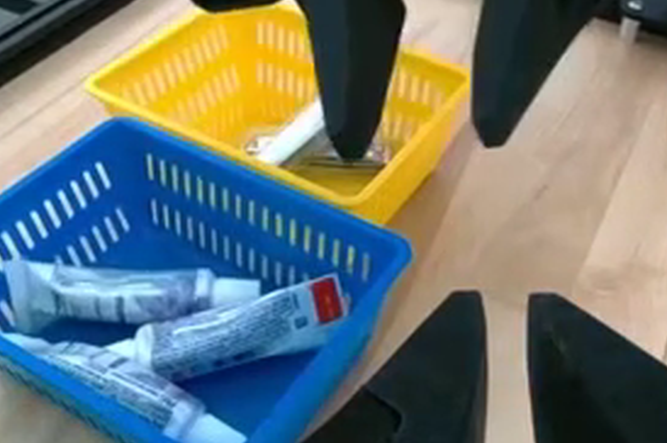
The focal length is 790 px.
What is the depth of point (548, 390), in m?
0.09
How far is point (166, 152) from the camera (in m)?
0.34
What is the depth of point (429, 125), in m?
0.36
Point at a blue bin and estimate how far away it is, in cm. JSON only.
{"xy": [135, 203], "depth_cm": 35.9}
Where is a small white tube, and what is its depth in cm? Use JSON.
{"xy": [54, 290], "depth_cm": 30.7}
